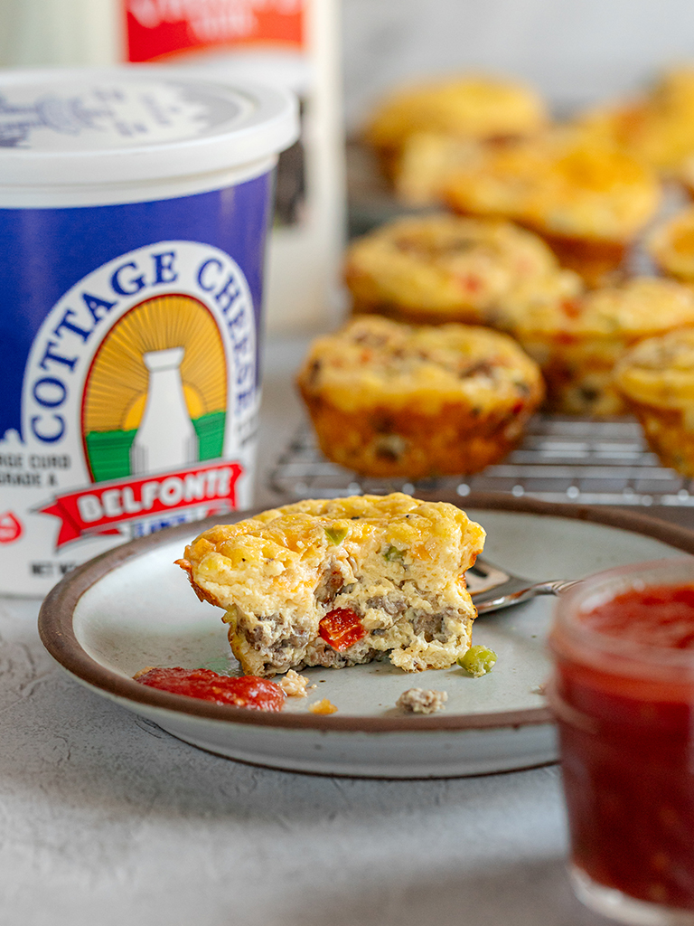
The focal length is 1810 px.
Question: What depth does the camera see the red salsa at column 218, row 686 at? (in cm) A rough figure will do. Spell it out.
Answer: forty-two centimetres

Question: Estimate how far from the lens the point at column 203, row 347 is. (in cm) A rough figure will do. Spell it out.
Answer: forty-nine centimetres

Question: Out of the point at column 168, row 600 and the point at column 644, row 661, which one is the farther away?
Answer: the point at column 168, row 600

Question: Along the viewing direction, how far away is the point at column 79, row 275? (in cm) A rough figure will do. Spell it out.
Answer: forty-seven centimetres

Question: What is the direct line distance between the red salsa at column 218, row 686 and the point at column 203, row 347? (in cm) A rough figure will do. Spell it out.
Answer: eleven centimetres

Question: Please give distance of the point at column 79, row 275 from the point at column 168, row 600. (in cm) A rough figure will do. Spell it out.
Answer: nine centimetres

